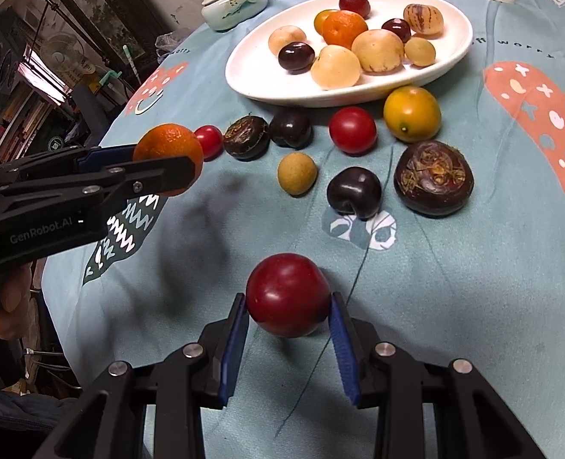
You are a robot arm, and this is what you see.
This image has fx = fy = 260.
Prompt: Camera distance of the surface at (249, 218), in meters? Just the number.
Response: 0.180

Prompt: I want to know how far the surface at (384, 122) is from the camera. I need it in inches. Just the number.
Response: 6.5

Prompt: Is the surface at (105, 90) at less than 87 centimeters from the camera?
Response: no

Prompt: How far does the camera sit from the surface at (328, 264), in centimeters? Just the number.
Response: 14.5

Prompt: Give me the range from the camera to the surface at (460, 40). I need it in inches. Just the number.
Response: 5.5

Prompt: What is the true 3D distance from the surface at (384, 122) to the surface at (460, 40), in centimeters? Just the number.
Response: 11.8

